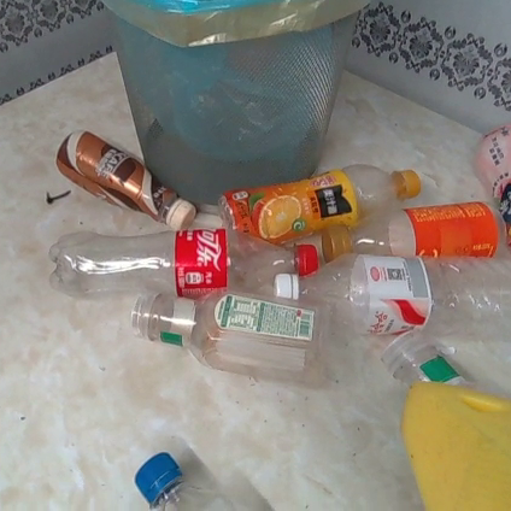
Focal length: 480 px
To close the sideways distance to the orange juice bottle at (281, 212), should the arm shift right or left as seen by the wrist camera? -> right
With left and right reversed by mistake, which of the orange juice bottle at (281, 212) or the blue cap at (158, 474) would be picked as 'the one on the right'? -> the blue cap
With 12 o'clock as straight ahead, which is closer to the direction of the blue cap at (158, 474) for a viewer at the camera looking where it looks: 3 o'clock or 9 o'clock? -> 9 o'clock
